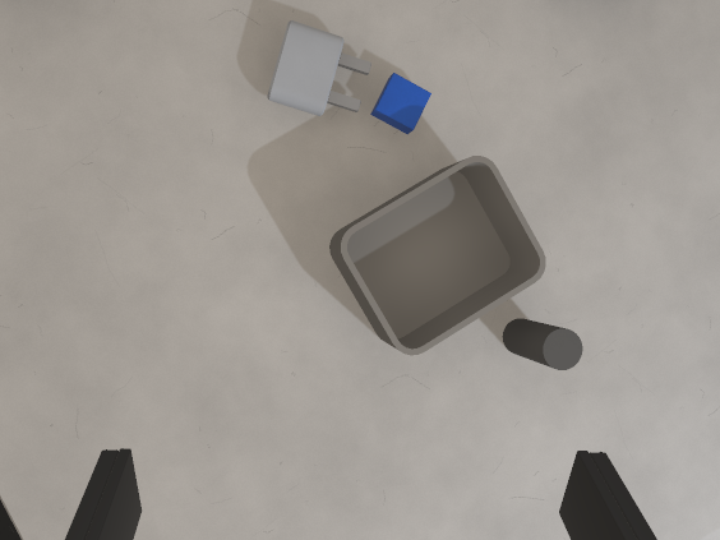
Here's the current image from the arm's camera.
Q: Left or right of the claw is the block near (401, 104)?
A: Confirmed: right.
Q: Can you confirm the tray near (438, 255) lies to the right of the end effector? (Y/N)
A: Y.
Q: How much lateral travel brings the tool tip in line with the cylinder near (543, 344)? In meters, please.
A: Should be 0.112m right.
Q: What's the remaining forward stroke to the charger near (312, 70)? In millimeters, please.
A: The charger near (312, 70) is 242mm ahead.
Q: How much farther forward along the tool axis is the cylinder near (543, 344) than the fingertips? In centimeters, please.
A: 16.0cm in the pointing direction.
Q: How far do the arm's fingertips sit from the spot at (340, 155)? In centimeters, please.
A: It measures 23.8cm.
